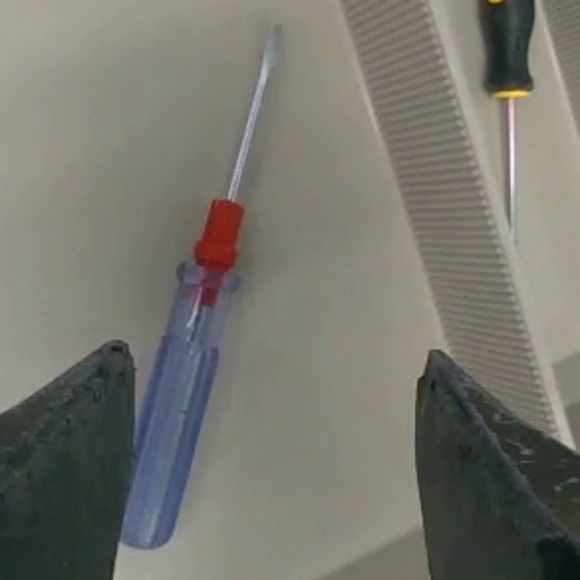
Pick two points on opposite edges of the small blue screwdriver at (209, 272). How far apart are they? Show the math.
Physical size ≈ 13.4 cm
Opposite edges: (139, 547), (271, 33)
Size in pixels = √((271 - 139)² + (547 - 33)²) = 531 px
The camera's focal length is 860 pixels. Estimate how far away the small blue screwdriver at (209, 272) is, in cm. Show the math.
Distance from the camera = focal length × physical size / size in pixels = 860 × 13.4 / 531 = 21.7 cm
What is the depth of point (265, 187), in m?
0.225
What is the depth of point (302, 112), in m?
0.229
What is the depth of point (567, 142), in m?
0.344
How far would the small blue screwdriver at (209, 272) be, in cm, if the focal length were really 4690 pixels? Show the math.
Distance from the camera = focal length × physical size / size in pixels = 4690 × 13.4 / 531 = 118.4 cm
